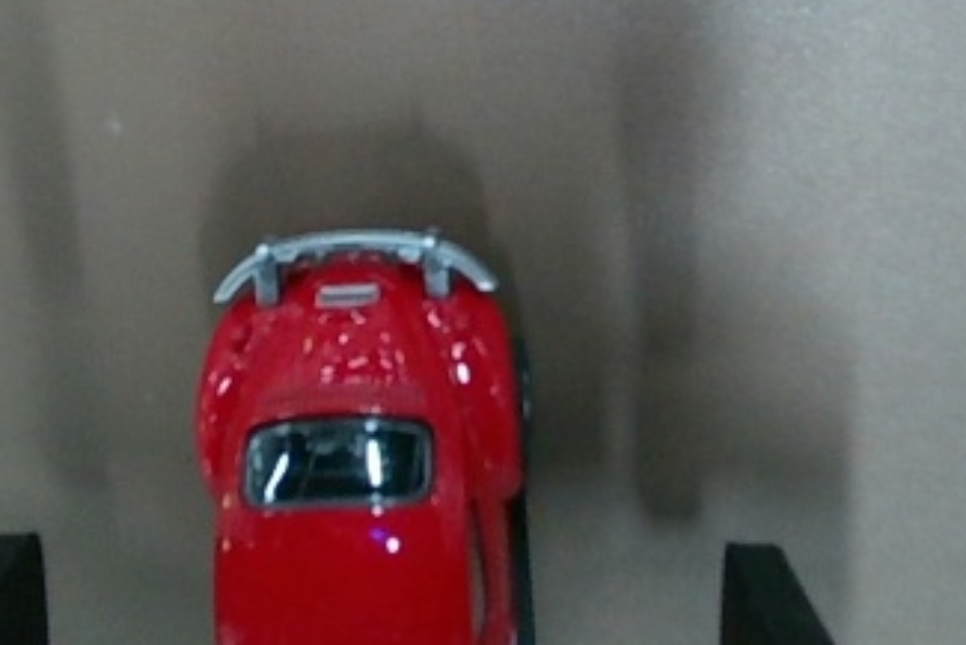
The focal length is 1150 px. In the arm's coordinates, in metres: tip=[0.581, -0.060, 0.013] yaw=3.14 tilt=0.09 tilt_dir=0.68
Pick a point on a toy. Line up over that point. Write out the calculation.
Toy: pixel (370, 581)
Spot straight below the gripper: (395, 571)
Offset right in the image ≈ 0.000 m
Offset up in the image ≈ 0.013 m
Image right, in the arm's axes = (cos(yaw), sin(yaw)) = (cos(3.14), sin(3.14)) = (-1.000, 0.002)
Image up, in the arm's axes = (-sin(yaw), cos(yaw)) = (-0.002, -1.000)
Move = offset right × image right + offset up × image up = 0.000 × (-1.000, 0.002) + 0.013 × (-0.002, -1.000) = (0.000, -0.013) m
Goal = tip + move = (0.581, -0.060) + (0.000, -0.013) = (0.581, -0.073) m
Length of the move = √(0.000² + (-0.013)²) = 0.013 m
Lined up before the move (within 0.02 m)? 0.013 < 0.02, so yes
